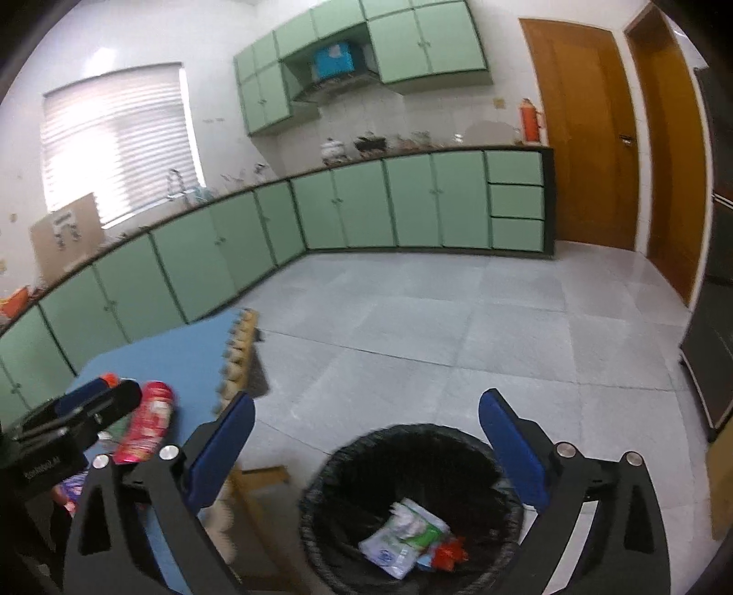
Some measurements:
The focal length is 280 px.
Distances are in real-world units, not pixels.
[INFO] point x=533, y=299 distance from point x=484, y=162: 94 centimeters
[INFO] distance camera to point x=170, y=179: 166 centimeters
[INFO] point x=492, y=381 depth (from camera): 91 centimeters
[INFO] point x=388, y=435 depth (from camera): 47 centimeters
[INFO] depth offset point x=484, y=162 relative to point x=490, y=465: 116 centimeters
